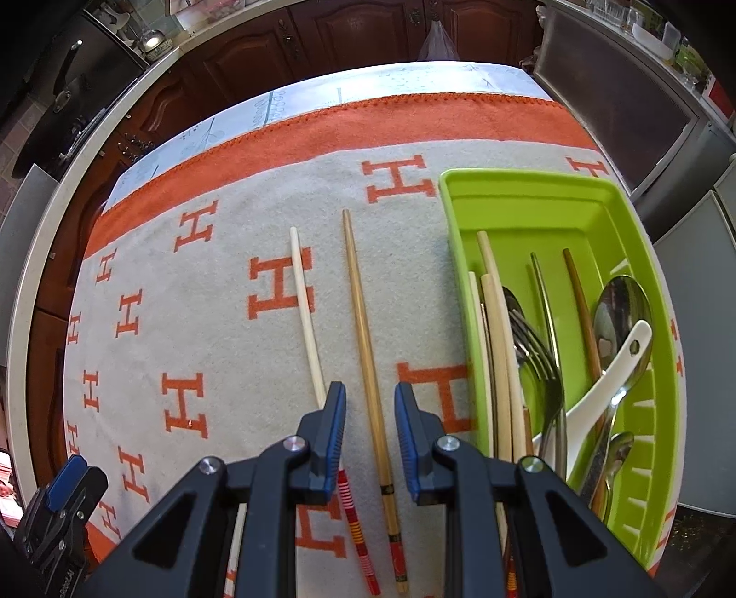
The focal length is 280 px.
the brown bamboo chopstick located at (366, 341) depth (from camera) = 0.148 m.
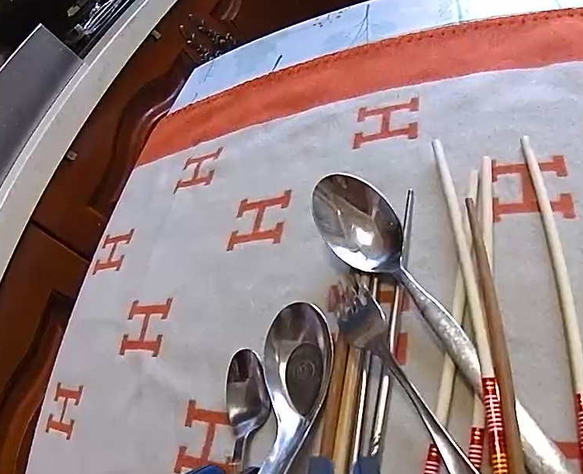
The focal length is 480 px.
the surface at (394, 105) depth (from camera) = 0.323 m.
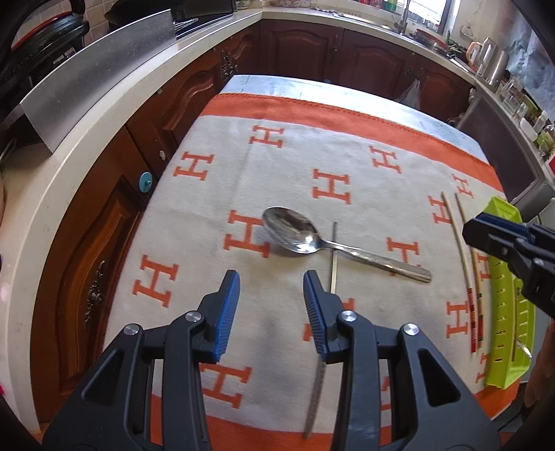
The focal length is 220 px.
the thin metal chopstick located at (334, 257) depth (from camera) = 0.205 m.
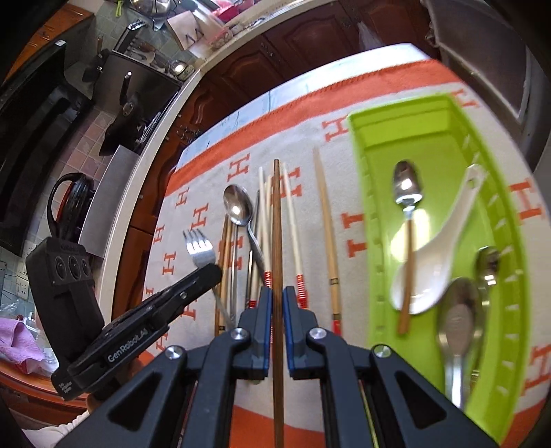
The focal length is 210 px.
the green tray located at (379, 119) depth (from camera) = 0.166 m.
